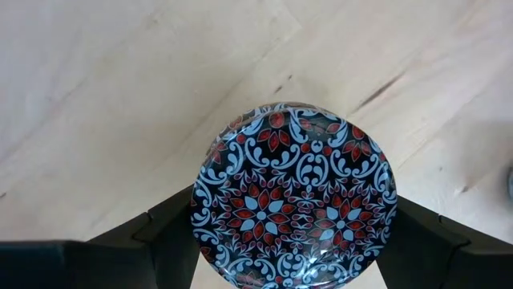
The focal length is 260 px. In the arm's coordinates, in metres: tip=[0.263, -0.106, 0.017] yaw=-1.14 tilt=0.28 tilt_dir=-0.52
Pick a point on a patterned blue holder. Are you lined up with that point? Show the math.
Patterned blue holder: pixel (294, 201)
Going straight down, the gripper lands at: (282, 192)
Offset right in the picture ≈ -0.007 m, after correcting for the viewing angle (in raw pixels, the point is right of the landing spot)
Offset up in the picture ≈ 0.010 m, after correcting for the viewing angle (in raw pixels, the point is below the landing spot)
Picture right, in the arm's axes = (cos(yaw), sin(yaw)) = (cos(-1.14), sin(-1.14)) = (0.418, -0.909)
Picture up, in the arm's axes = (-sin(yaw), cos(yaw)) = (0.909, 0.418)
Move = offset right × picture right + offset up × picture up = -0.007 × (0.418, -0.909) + 0.010 × (0.909, 0.418) = (0.006, 0.011) m
New position = tip + move = (0.263, -0.106) + (0.006, 0.011) = (0.269, -0.095) m
Length of the move = √(0.006² + 0.011²) = 0.013 m
Lined up (within 0.02 m)? 0.013 < 0.02, so yes
